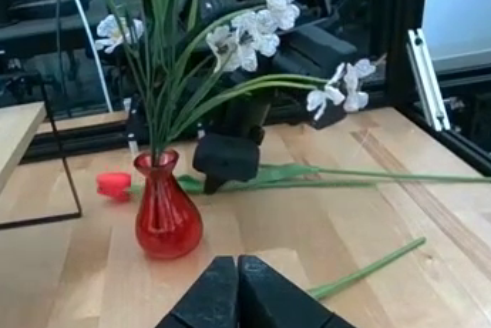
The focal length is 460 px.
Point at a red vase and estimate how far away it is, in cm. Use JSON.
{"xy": [168, 220], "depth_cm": 44.9}
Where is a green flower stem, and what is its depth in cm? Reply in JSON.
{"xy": [367, 273], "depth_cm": 41.0}
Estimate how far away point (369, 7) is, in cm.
67.0
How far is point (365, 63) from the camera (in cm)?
40.0
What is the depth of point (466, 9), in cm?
262.2
